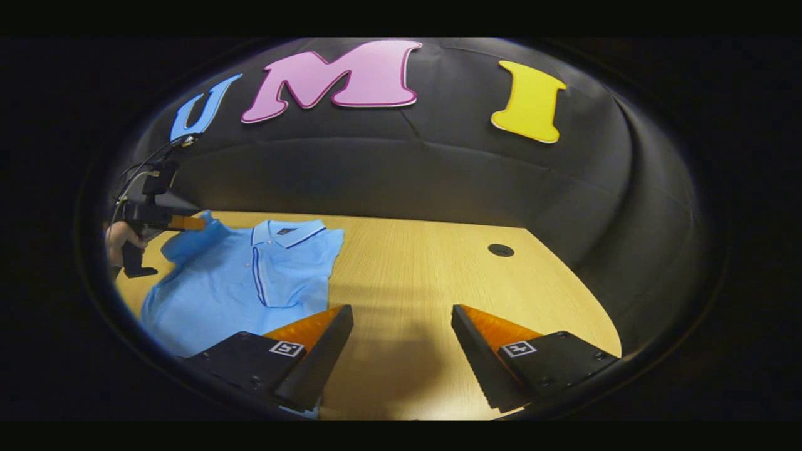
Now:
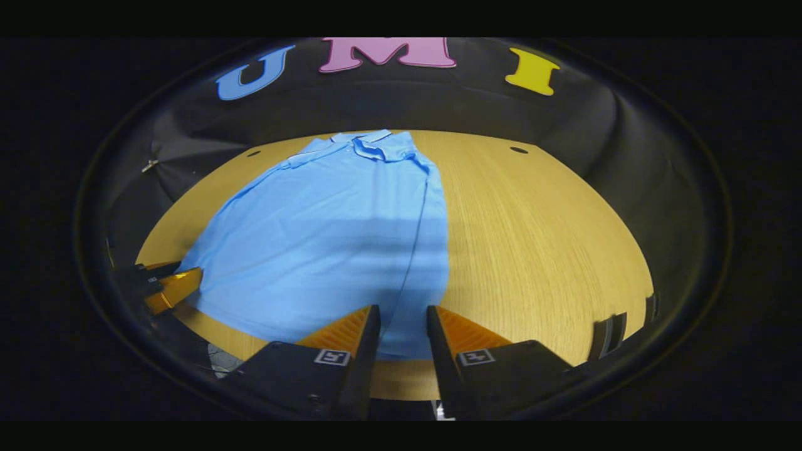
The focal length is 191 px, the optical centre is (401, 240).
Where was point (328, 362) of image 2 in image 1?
on the gripper
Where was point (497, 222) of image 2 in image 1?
out of view
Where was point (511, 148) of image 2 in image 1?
[494, 244]
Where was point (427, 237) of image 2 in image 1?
out of view
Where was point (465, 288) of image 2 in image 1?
out of view
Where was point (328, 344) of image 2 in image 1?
on the gripper
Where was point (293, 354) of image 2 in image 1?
on the gripper
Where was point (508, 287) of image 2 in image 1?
out of view
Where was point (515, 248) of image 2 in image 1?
out of view
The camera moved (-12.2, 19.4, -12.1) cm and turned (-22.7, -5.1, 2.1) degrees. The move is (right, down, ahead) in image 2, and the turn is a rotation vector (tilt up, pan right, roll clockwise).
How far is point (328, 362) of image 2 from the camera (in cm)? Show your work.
In image 1: it moves with the camera, so can't triangulate
Estimated depth ≈ 6.2 cm
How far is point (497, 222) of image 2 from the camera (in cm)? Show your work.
In image 1: out of view, so can't triangulate
Estimated depth ≈ 22.7 cm
